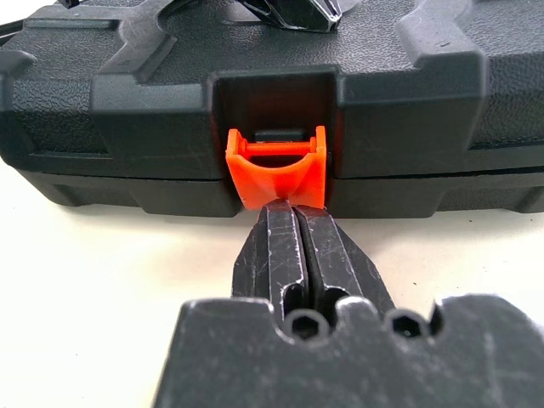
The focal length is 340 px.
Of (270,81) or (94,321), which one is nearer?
(270,81)

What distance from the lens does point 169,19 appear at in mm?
131

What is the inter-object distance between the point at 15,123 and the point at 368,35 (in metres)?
0.113

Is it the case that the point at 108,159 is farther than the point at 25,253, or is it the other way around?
the point at 25,253

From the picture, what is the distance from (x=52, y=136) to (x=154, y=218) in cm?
4.8

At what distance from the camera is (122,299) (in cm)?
11.8

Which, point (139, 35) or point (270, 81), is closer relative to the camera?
point (270, 81)

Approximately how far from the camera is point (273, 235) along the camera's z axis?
73 mm

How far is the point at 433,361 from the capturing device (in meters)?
0.043

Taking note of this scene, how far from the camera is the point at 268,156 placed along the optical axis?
9.8cm

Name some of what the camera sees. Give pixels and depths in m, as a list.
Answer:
- closed case (101, 94): 0.096 m
- orange latch (277, 171): 0.087 m

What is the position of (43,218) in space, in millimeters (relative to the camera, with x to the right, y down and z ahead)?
(-101, 8, 149)

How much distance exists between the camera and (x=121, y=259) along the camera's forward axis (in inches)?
5.06

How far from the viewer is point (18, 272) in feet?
0.428

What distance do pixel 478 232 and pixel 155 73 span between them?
0.120 meters

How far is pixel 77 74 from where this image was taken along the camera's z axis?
0.341 feet

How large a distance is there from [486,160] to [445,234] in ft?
0.109

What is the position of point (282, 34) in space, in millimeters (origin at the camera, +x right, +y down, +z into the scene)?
(4, -55, 110)
